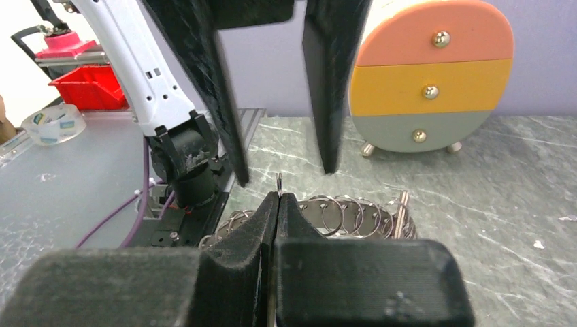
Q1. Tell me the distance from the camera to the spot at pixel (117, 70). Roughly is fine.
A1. 339 mm

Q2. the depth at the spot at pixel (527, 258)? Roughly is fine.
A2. 362 mm

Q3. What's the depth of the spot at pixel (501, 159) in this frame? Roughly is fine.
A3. 508 mm

